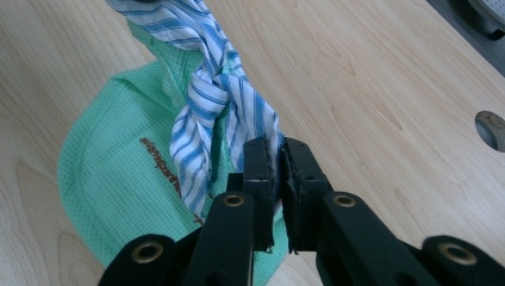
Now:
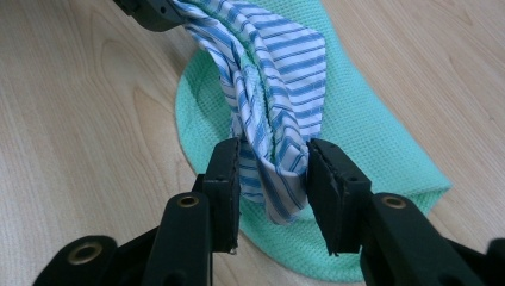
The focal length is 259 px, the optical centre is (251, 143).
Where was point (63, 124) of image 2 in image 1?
out of view
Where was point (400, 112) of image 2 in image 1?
hidden
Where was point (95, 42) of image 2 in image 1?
out of view
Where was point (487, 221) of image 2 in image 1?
hidden
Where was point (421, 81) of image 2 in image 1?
[303, 133]
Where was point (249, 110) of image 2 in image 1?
moved
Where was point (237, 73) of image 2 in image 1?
moved
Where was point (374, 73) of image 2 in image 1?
hidden
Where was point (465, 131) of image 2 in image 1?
[338, 178]
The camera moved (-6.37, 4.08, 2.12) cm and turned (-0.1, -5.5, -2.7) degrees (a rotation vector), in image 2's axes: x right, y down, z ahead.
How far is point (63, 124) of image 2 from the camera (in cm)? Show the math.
Same point in image 1: out of view, so can't triangulate
Depth ≈ 14.9 cm
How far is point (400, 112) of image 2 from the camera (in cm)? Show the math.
Same point in image 1: hidden, so can't triangulate
Depth ≈ 18.4 cm
